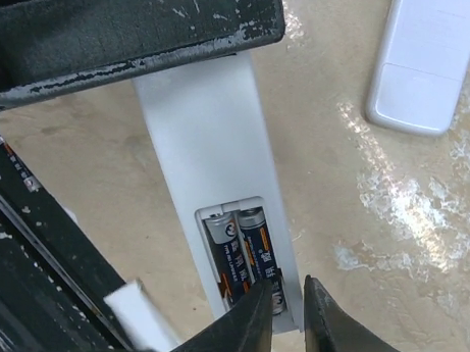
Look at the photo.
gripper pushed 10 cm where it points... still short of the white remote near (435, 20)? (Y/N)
Y
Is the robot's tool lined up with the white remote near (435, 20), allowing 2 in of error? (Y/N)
N
